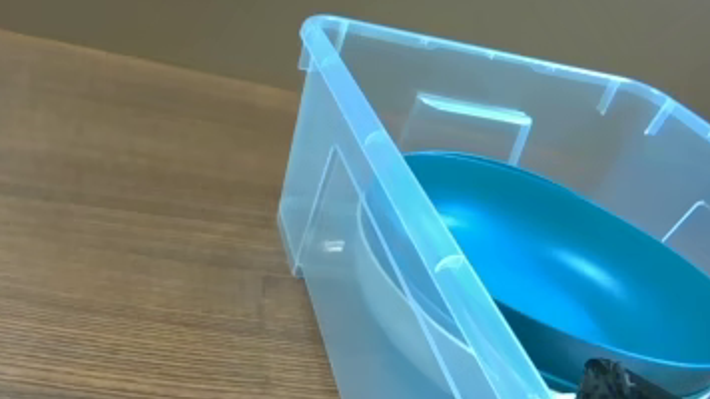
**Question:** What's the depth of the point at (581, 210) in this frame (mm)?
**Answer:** Around 453 mm.

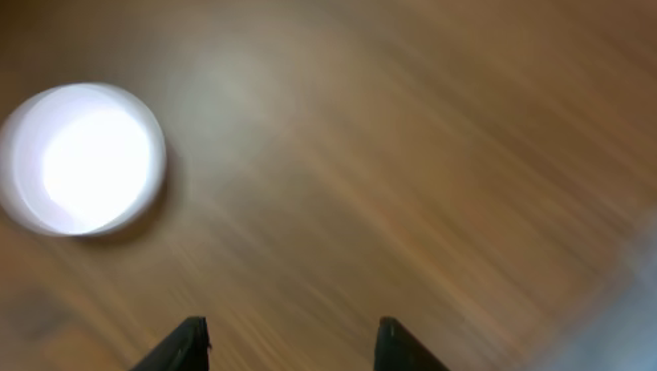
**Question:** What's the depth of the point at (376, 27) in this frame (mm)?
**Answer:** Around 411 mm.

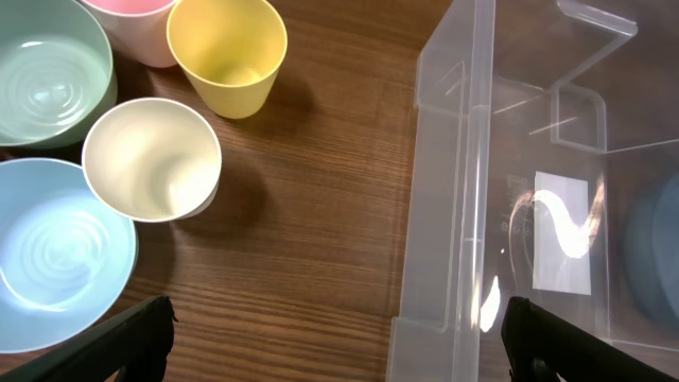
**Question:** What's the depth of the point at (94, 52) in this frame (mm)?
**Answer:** Around 276 mm.

